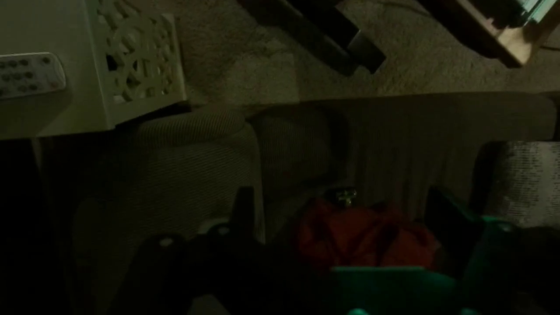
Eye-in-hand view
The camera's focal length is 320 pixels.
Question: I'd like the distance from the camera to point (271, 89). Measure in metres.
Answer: About 1.230 metres.

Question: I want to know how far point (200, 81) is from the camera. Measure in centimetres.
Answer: About 118.0 centimetres.

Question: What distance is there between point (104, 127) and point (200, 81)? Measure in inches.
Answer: About 31.6 inches.

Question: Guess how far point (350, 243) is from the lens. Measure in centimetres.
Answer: About 77.3 centimetres.

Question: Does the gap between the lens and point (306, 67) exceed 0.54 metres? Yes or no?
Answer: Yes.

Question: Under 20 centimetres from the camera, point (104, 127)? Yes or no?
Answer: No.

